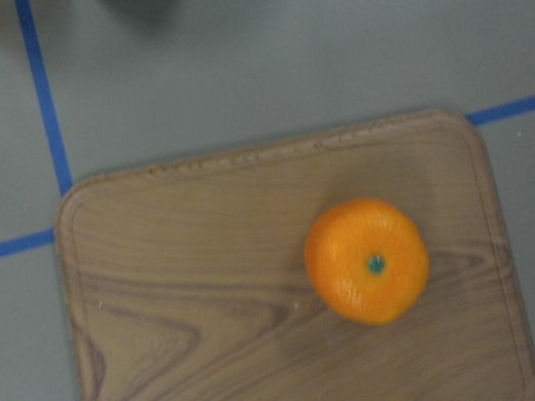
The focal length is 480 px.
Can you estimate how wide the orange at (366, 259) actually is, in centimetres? around 7.1 centimetres
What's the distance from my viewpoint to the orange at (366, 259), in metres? around 0.269 metres
